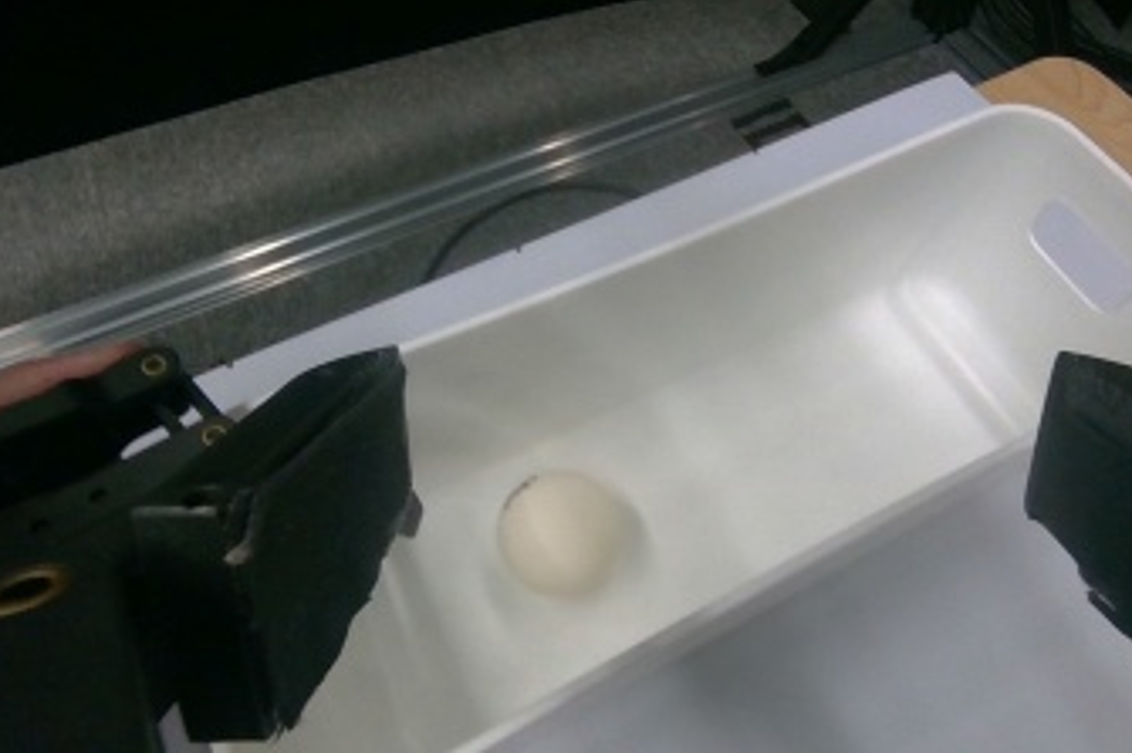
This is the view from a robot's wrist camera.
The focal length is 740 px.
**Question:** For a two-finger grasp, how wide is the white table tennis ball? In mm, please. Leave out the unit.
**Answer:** 45

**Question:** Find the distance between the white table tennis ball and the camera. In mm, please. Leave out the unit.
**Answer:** 264

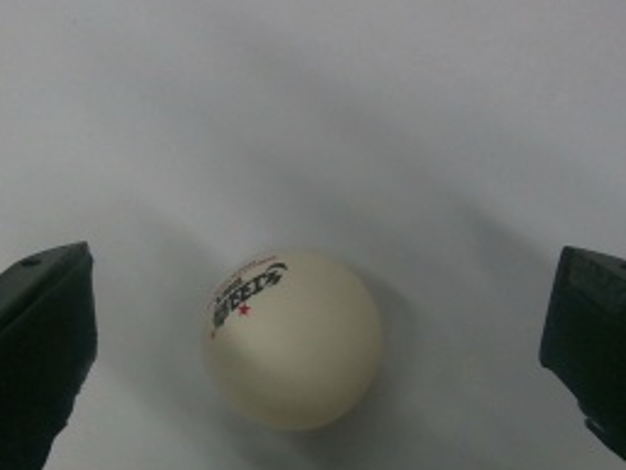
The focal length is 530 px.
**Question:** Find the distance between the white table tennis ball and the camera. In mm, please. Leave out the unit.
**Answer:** 103

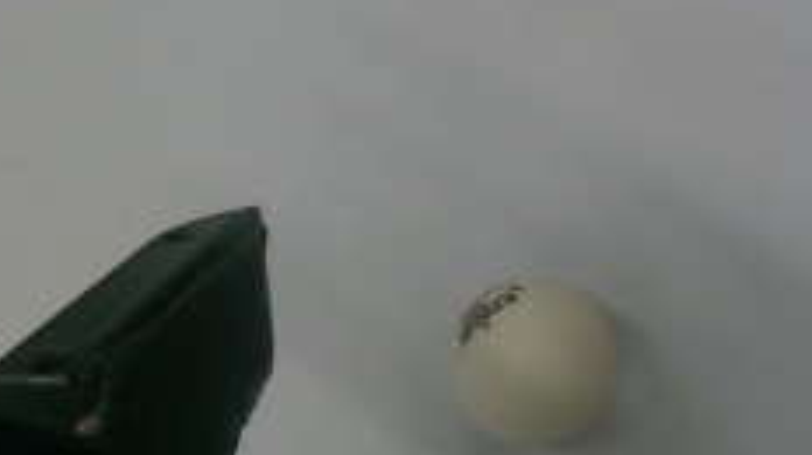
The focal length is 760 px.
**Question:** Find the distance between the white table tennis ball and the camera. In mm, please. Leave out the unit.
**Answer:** 172

